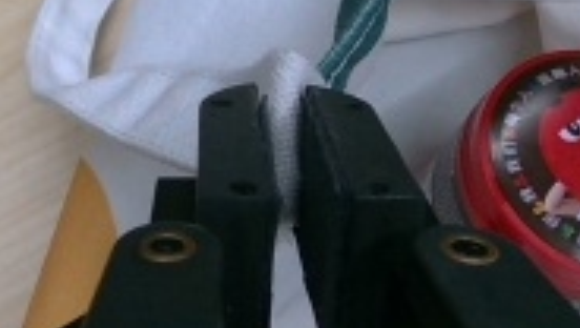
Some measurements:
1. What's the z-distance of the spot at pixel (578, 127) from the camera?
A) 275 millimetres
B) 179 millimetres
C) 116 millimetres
B)
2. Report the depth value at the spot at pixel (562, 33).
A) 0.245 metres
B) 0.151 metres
A)
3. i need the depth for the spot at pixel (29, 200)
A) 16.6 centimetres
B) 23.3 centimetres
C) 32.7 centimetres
B)
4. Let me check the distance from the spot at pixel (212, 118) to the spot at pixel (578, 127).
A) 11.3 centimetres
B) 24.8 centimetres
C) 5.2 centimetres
A)
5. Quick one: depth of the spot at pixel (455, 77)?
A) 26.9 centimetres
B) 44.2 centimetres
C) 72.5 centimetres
A)
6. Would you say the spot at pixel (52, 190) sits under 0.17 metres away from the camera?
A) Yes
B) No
B)
